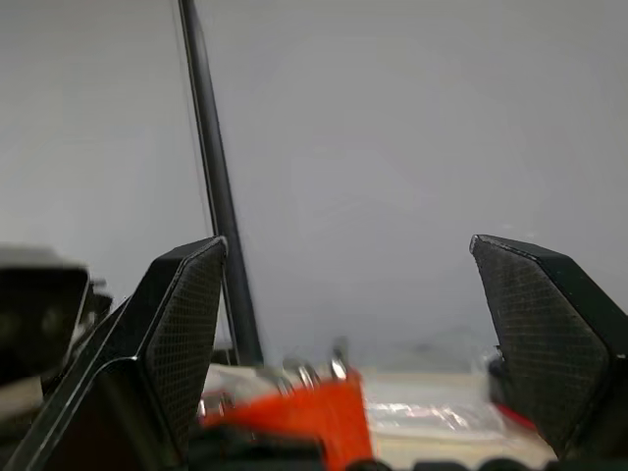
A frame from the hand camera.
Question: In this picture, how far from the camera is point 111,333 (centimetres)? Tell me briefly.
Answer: Somewhere near 6.3 cm.

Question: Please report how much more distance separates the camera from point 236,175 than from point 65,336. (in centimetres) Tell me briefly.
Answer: Around 71.3 cm, I think.

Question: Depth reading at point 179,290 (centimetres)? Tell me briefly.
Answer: 7.0 cm, roughly.

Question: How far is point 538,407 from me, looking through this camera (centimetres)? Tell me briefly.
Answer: Approximately 7.5 cm.

